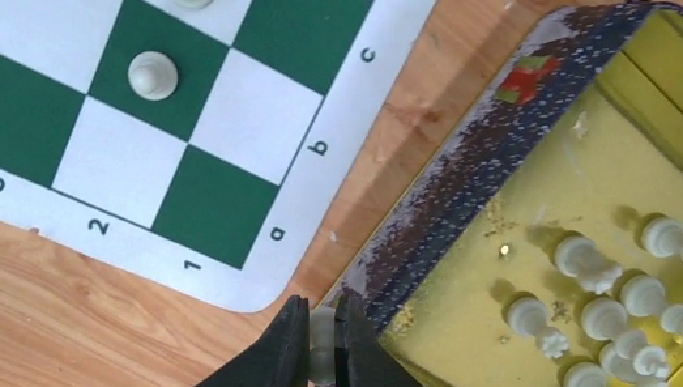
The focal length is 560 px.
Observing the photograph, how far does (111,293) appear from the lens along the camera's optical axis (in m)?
0.22

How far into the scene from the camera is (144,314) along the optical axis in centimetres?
22.1

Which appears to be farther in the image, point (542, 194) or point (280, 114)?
point (542, 194)

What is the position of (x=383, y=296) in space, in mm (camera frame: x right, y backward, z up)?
(14, -185, -34)

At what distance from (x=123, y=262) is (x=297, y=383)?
0.15 m

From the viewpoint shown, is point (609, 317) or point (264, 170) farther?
point (609, 317)

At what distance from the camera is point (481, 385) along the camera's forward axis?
25.2 centimetres

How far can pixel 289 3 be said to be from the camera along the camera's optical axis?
0.20 metres

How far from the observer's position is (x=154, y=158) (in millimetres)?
205

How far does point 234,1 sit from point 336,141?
0.195 feet

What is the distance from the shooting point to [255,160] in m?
0.21

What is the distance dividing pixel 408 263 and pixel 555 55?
0.08m

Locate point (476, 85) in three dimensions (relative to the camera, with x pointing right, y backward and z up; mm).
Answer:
(51, -217, 41)

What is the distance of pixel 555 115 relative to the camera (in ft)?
0.55

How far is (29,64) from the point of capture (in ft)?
0.62

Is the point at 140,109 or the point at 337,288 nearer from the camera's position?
the point at 140,109

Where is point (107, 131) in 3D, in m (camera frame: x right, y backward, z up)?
(-0.082, -0.200, 0.022)

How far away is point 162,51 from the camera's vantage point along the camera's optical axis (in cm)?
19.6

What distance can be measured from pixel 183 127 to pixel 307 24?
57mm

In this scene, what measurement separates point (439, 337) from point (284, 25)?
0.14 meters

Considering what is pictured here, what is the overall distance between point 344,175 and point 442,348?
0.09 m
